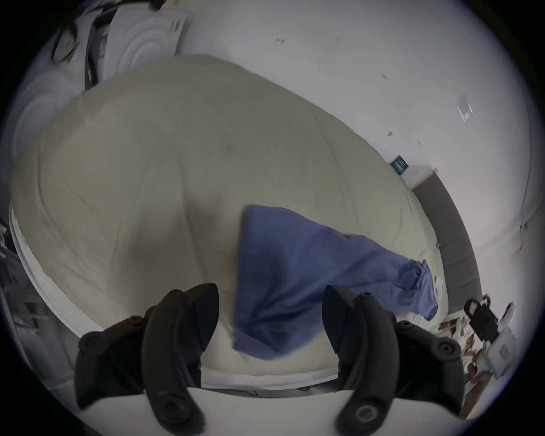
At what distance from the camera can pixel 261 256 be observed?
0.586ft

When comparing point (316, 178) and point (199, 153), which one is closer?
point (199, 153)

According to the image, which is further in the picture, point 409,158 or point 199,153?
point 409,158

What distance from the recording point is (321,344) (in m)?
0.17

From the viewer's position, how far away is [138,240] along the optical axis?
129 millimetres

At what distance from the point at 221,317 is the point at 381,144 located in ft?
4.56

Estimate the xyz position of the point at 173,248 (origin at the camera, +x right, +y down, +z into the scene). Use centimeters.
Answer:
(-10.4, 3.1, 14.7)

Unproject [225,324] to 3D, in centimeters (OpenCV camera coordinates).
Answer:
(-4.8, 10.7, 13.5)

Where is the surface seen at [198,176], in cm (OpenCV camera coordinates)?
(-10.2, -5.9, 20.2)

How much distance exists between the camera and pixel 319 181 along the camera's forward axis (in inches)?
12.84

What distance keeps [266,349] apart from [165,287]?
0.395ft

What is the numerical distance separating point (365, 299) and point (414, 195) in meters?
1.47

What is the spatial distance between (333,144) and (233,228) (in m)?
0.47

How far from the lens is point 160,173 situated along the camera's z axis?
0.572ft

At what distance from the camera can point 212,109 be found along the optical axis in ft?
0.95

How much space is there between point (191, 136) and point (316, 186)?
251 millimetres

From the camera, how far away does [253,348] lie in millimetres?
128

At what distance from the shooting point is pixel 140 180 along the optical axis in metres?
0.15

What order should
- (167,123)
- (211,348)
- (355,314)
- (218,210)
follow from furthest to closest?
1. (167,123)
2. (218,210)
3. (211,348)
4. (355,314)

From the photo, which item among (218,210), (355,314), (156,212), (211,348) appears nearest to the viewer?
(355,314)

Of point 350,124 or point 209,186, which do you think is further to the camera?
point 350,124

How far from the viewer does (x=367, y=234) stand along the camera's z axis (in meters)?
0.33

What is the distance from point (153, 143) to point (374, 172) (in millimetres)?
753
